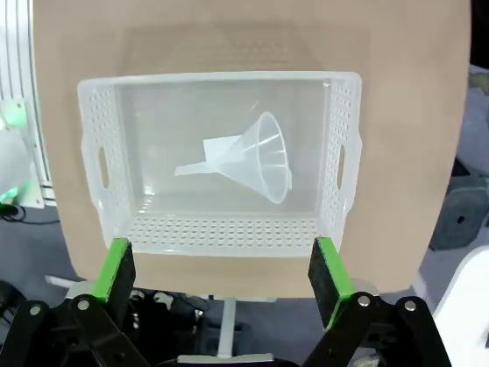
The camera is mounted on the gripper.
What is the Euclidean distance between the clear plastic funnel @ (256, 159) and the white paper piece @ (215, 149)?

about 5.3 centimeters

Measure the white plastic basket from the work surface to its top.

about 7.5 centimeters

